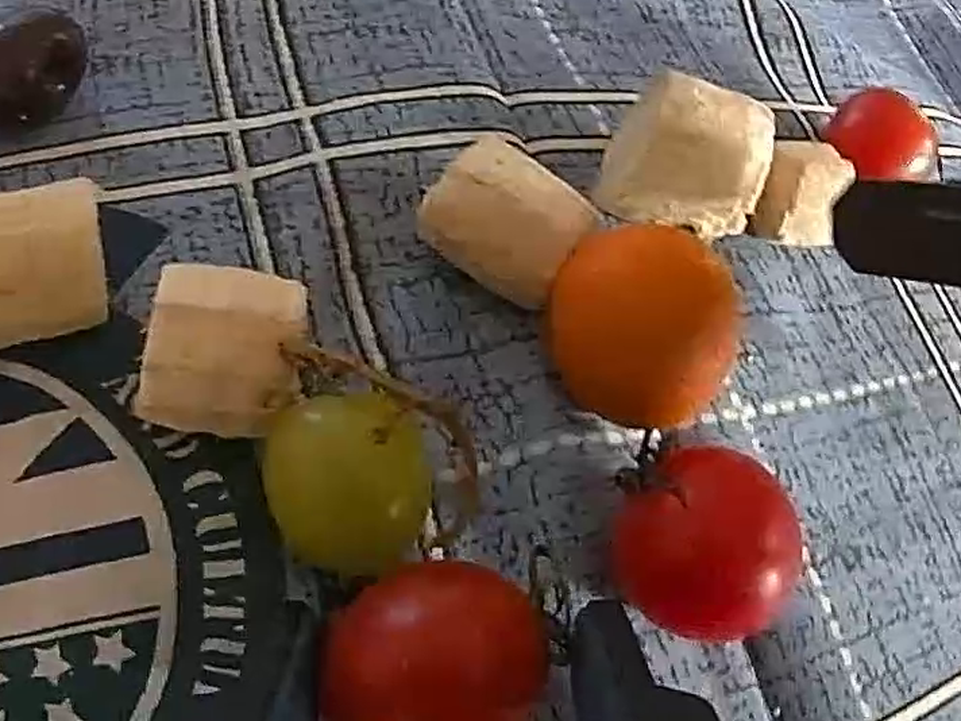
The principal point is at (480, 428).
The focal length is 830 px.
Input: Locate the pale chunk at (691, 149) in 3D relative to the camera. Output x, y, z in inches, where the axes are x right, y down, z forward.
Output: (1.9, -2.1, 6.1)
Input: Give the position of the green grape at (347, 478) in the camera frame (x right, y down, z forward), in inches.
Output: (-0.5, 0.4, 4.6)
